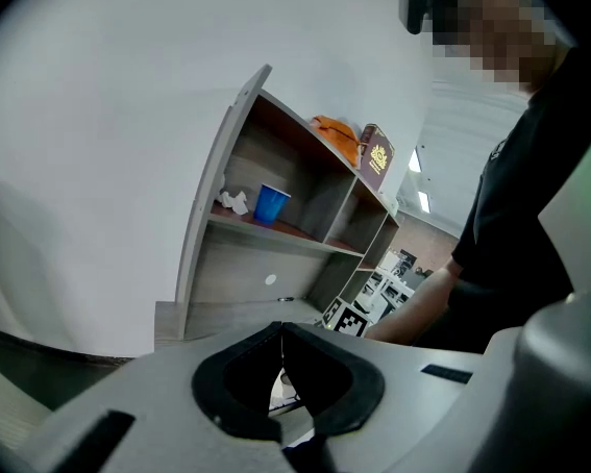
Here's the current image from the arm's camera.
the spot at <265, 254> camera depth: 503 mm
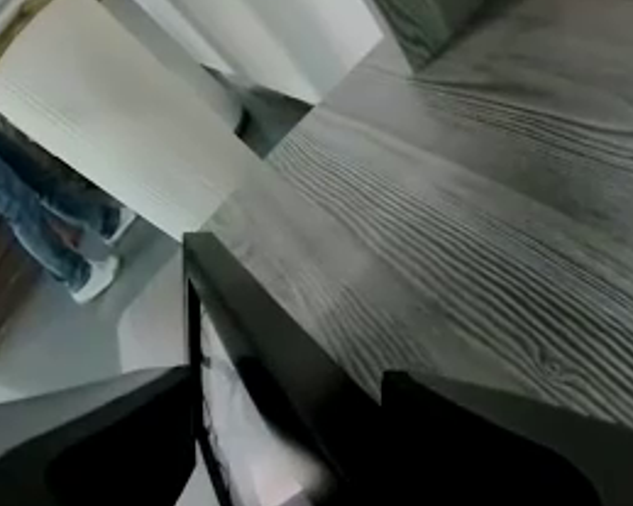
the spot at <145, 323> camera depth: 288 mm
